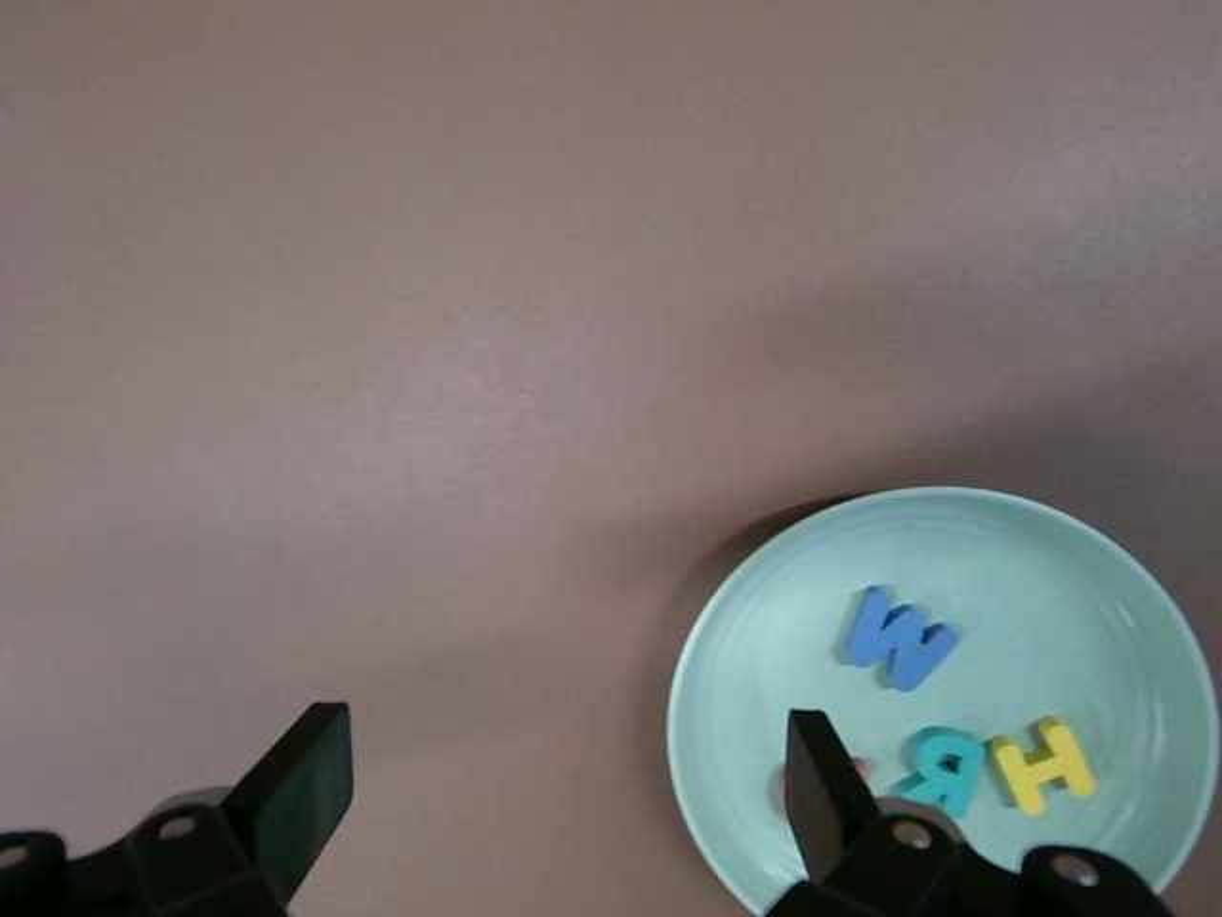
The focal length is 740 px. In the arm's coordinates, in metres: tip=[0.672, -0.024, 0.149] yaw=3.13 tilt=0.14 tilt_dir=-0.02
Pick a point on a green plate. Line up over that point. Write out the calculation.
Green plate: pixel (1106, 610)
Spot straight below the gripper: (642, 581)
Gap right in the image ≈ 0.179 m
Gap up in the image ≈ -0.008 m
Image right, in the arm's axes = (cos(yaw), sin(yaw)) = (cos(3.13), sin(3.13)) = (-1.000, 0.012)
Image up, in the arm's axes = (-sin(yaw), cos(yaw)) = (-0.012, -1.000)
Move = gap right · image right + gap up · image up = 0.179 · (-1.000, 0.012) + (-0.008) · (-0.012, -1.000) = (-0.179, 0.010) m
Goal = tip + move = (0.672, -0.024) + (-0.179, 0.010) = (0.493, -0.014) m
Length of the move = √((-0.179)² + 0.010²) = 0.179 m
Lined up before moving (within 0.02 m)? 0.179 ≥ 0.02, so no
